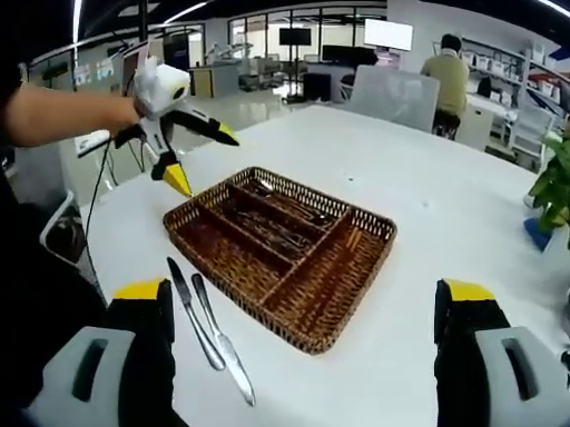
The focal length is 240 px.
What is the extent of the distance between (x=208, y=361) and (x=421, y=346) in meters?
0.28

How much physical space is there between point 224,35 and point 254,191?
6.83 meters

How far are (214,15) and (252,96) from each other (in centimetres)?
310.9

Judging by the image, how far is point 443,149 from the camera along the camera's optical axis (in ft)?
2.42

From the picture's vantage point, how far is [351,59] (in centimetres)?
368.3

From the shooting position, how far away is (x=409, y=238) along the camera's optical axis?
0.42m

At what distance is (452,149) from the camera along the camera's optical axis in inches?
29.24

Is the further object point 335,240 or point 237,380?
point 335,240

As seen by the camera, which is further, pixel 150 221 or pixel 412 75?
pixel 412 75

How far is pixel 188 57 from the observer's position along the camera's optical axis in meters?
4.91

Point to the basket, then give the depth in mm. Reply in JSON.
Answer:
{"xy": [365, 227], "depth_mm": 421}

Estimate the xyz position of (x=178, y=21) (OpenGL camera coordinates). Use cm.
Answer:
(-308.2, 510.1, -435.8)

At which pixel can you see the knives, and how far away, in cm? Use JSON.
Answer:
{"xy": [209, 327], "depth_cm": 28.8}

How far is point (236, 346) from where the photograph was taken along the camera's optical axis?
269 millimetres

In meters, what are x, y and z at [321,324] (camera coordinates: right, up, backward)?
(0.047, -0.153, -0.296)

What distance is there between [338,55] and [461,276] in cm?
484.7

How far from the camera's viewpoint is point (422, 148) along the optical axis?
0.74 meters

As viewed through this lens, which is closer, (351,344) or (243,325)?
(351,344)

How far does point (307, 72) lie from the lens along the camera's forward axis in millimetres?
4030
